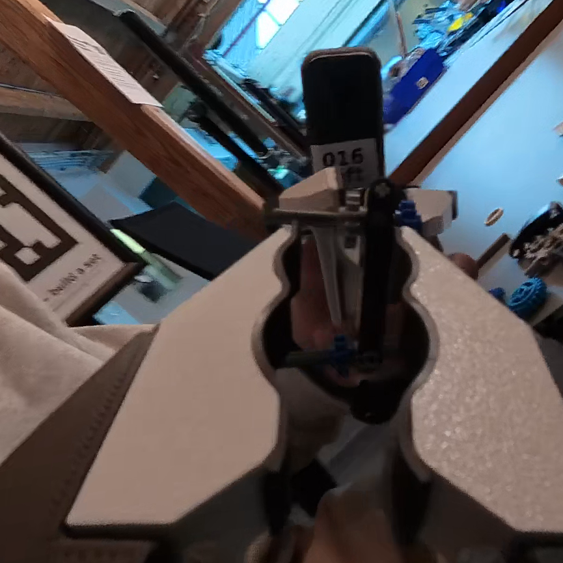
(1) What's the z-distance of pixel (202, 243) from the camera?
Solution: About 143.0 centimetres.
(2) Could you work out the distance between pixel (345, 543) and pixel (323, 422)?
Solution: Looks like 12.7 centimetres.
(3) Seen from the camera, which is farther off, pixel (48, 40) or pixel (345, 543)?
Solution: Looks like pixel (48, 40).
